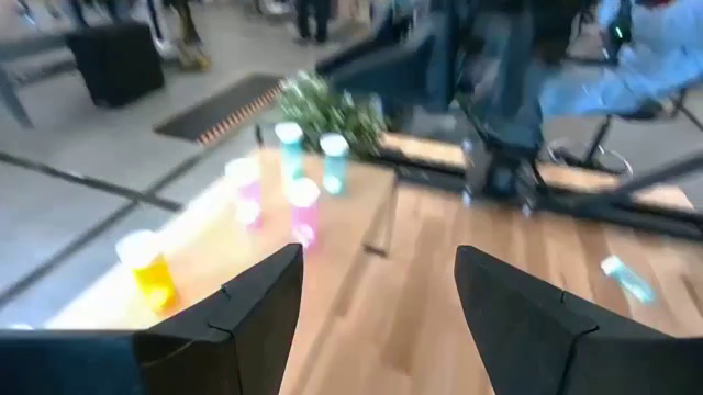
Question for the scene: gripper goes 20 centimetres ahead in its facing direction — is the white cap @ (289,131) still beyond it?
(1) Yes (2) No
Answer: (1)
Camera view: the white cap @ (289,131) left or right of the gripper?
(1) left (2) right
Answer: (1)
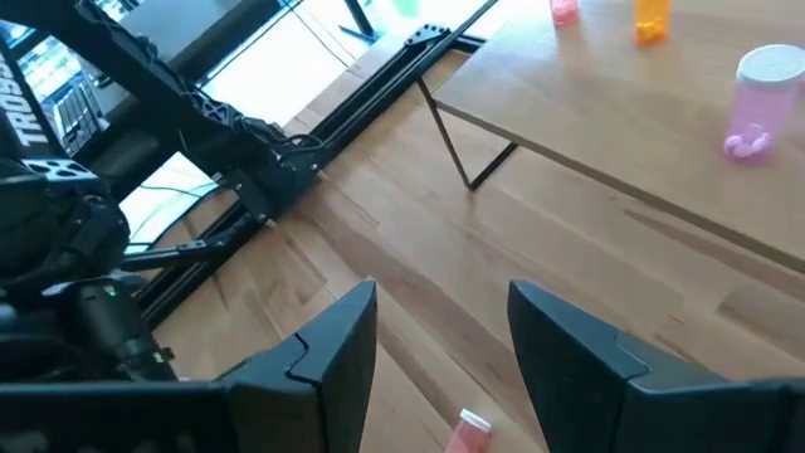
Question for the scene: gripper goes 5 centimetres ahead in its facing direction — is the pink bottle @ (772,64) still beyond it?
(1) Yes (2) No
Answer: (1)
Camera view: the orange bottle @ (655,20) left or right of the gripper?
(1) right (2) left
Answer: (1)
